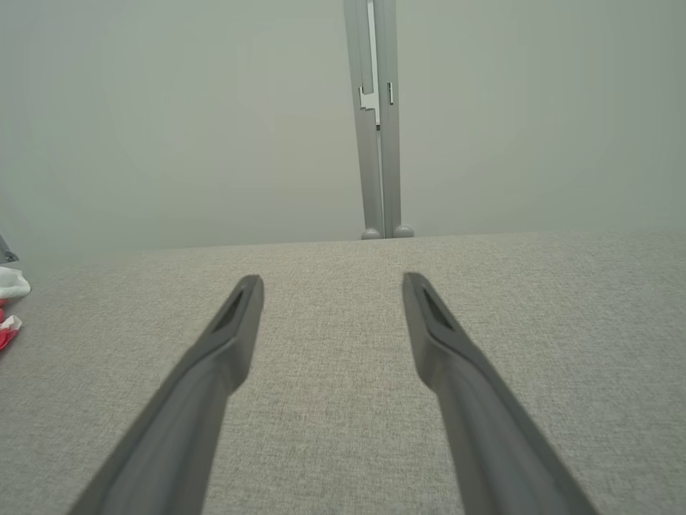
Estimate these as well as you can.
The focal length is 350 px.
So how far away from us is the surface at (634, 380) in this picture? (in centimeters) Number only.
21.4

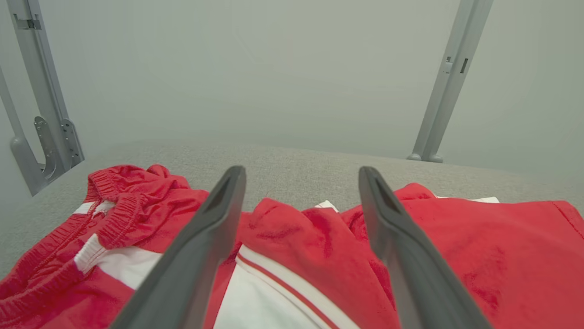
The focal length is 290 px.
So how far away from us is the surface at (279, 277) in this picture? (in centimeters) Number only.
22.0

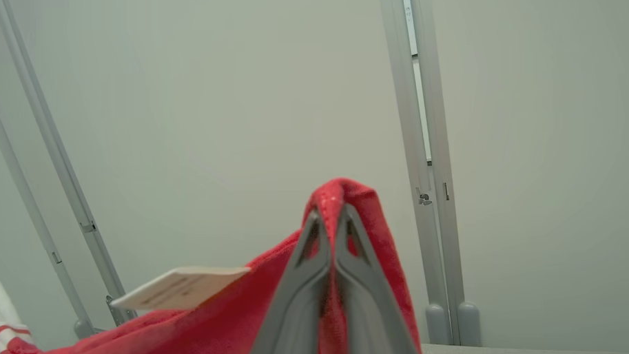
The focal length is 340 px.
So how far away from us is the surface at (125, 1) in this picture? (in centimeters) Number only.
79.8

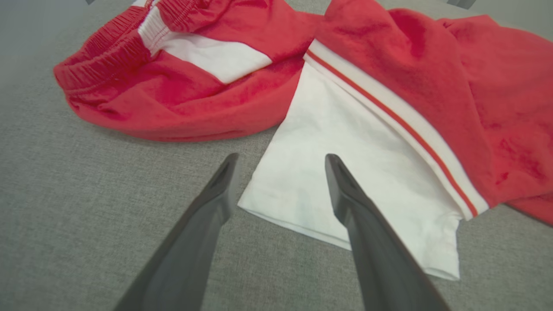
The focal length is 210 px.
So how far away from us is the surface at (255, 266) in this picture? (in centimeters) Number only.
12.3

